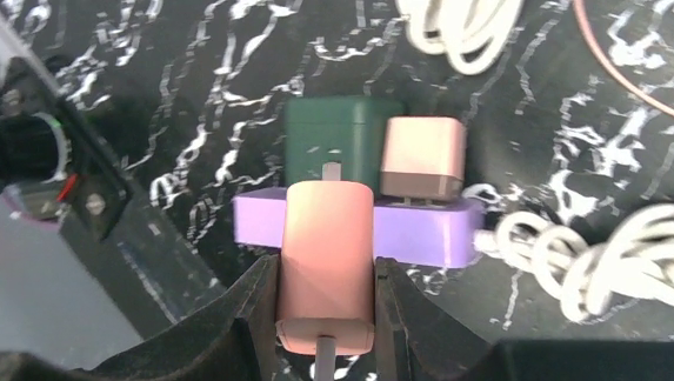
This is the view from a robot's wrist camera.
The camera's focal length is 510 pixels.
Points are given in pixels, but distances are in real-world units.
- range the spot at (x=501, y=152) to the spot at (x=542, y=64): 2.1 in
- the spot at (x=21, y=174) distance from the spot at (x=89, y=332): 7.0 in
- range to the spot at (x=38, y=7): 19.3 in
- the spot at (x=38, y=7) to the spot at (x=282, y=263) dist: 18.9 in
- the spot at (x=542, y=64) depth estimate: 11.0 in
